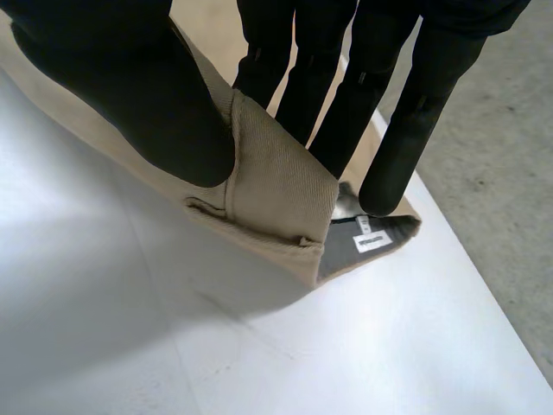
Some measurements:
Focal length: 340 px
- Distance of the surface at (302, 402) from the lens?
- 20.8 cm.
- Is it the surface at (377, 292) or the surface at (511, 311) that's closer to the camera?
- The surface at (377, 292).
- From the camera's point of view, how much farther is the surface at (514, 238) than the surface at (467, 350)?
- 14.4 cm.
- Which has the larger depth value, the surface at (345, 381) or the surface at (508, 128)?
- The surface at (508, 128).
